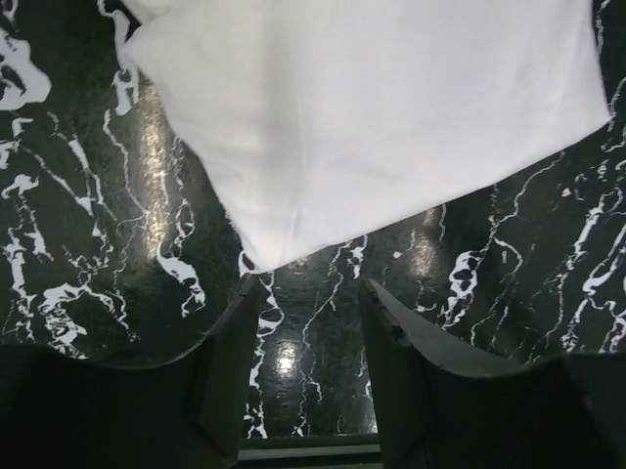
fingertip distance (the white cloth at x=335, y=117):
9.8 cm
